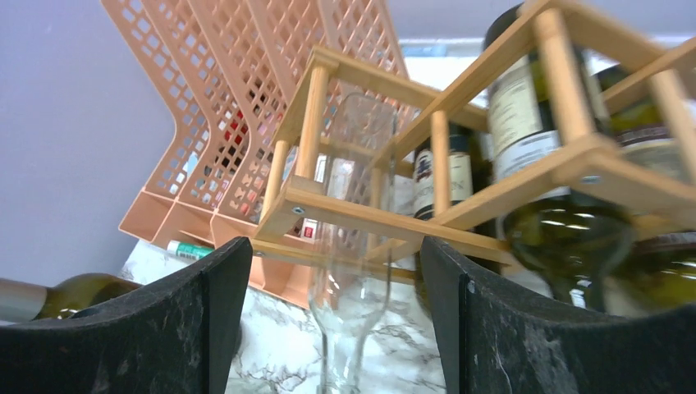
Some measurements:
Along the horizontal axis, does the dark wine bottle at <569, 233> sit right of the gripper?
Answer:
Yes.
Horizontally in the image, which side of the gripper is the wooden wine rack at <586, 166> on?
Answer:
Right.
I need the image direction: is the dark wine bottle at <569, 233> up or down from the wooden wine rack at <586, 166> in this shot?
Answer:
Down.
